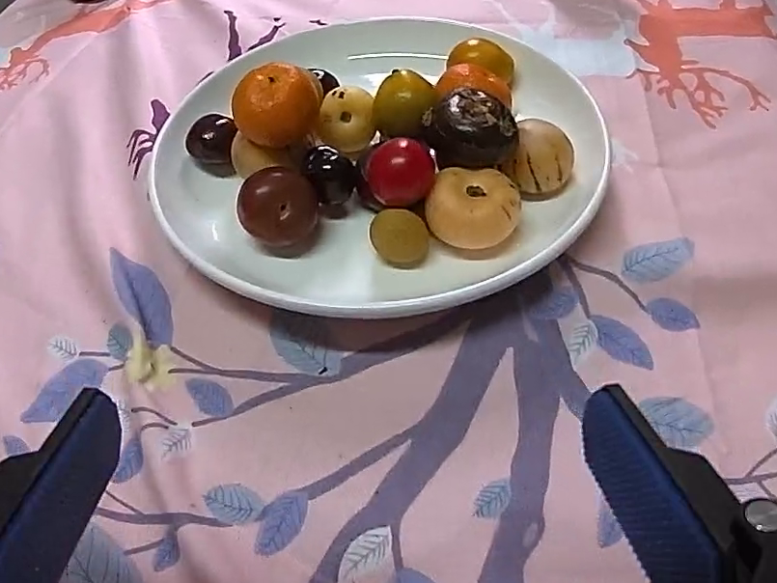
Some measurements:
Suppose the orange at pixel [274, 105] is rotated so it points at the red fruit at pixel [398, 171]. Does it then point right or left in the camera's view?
Right
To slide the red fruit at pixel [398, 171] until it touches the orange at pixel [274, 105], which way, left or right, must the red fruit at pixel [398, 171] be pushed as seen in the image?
Left
